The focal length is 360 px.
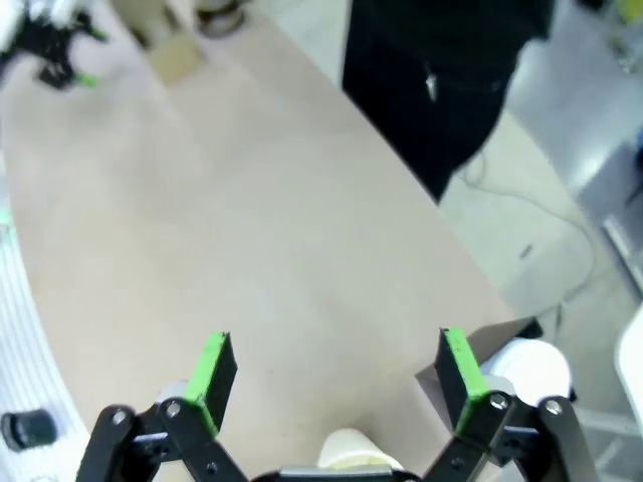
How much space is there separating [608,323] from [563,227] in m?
0.51

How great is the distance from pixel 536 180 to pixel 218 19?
1.51 metres

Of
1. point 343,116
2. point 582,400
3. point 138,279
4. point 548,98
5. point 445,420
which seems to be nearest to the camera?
point 445,420

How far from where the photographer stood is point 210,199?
0.49 meters

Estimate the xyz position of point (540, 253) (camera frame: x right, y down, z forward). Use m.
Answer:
(0.938, 0.019, 1.382)

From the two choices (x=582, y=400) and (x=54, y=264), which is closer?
(x=54, y=264)

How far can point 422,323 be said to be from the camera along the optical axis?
44.8 cm

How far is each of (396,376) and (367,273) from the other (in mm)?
136

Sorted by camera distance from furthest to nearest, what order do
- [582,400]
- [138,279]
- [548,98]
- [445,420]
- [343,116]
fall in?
[548,98], [582,400], [343,116], [138,279], [445,420]

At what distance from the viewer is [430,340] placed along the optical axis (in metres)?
0.44

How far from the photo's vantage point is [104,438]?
8.0 centimetres

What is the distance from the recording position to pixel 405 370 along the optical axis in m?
0.43

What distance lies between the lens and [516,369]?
28.5 cm

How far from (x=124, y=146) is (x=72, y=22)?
0.755ft

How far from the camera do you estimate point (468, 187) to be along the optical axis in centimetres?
145.9

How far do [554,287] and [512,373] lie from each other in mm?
1339

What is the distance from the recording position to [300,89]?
541 mm

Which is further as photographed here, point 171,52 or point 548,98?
point 548,98

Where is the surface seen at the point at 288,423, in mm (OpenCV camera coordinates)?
(-41, 214, 415)

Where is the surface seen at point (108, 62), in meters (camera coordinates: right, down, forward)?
(-0.425, -0.371, 0.571)

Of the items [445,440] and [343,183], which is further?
[343,183]

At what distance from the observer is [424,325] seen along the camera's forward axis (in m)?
0.45

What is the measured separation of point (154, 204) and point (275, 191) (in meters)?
0.18
